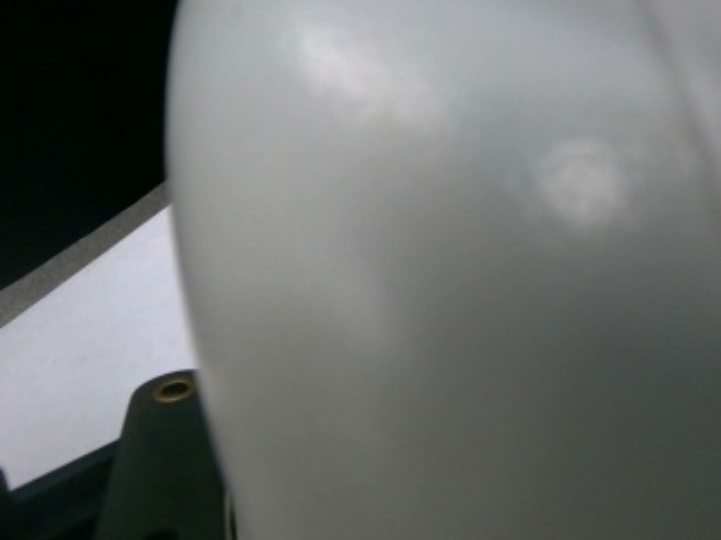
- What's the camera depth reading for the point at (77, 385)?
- The point at (77, 385) has a depth from the camera of 14.7 inches.
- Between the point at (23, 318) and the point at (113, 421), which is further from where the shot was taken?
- Comparing how far the point at (113, 421) and the point at (23, 318) are from the camera, the farther is the point at (23, 318).
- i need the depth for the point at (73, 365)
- The depth of the point at (73, 365) is 15.2 inches.
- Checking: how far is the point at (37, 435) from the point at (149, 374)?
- The 3D distance between the point at (37, 435) and the point at (149, 374) comes to 3.1 inches.
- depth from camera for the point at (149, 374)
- Looking through the camera, the point at (149, 374) is about 14.7 inches away.
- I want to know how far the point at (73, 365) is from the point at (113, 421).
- In the real scene, the point at (73, 365) and the point at (113, 421) are separated by 2.7 inches, point to point.
